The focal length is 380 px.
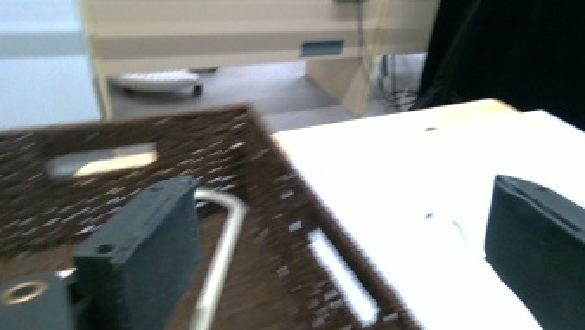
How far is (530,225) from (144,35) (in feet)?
4.74

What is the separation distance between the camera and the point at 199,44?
1.42 meters

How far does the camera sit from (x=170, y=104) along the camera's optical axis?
6.113 feet

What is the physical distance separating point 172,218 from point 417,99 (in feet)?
5.72

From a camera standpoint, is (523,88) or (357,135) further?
(523,88)

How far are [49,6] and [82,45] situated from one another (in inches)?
5.34

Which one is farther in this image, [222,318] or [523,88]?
[523,88]

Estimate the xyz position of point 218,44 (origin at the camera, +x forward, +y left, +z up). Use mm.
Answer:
(1448, 279, 460)

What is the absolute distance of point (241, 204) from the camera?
15.44 inches

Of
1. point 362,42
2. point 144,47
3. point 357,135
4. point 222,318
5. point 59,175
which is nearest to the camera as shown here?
point 222,318

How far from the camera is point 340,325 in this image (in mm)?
249

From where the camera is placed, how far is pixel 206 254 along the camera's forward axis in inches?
13.61

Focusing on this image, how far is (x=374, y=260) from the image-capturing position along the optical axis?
0.37 metres

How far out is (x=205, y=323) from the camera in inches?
11.39

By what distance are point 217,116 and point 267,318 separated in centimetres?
18.2

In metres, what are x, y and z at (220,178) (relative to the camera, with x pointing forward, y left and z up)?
(0.386, 0.073, -0.014)

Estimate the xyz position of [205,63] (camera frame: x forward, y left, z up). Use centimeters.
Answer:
(147.2, 33.7, 39.4)

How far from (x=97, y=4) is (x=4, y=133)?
1130 millimetres

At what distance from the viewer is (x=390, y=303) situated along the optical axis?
188 mm

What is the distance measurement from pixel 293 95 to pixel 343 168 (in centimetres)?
162.5

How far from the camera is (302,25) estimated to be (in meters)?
1.54

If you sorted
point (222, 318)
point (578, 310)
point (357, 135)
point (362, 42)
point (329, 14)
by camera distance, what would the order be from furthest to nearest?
point (362, 42), point (329, 14), point (357, 135), point (222, 318), point (578, 310)

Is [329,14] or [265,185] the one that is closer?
[265,185]
